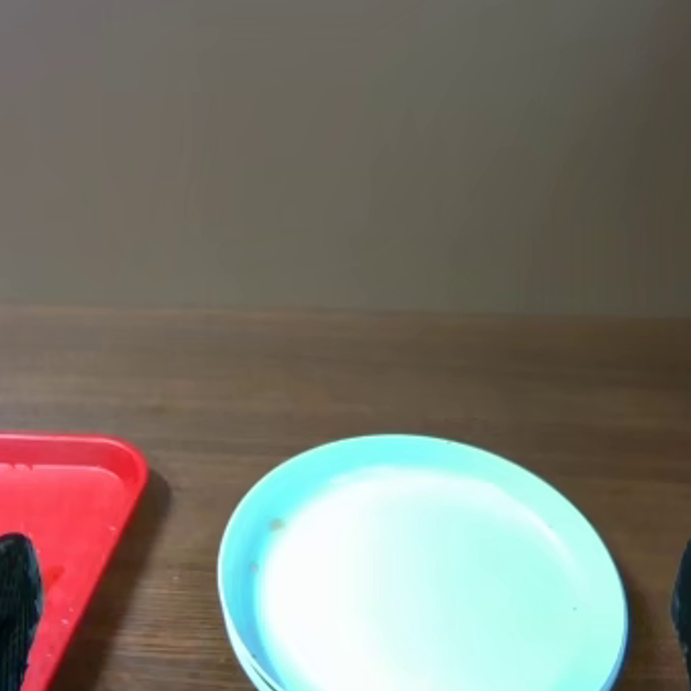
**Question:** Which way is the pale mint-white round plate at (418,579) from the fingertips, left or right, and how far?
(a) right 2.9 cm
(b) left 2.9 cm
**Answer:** a

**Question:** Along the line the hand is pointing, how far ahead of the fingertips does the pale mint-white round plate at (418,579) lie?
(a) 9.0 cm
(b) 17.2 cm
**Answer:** b

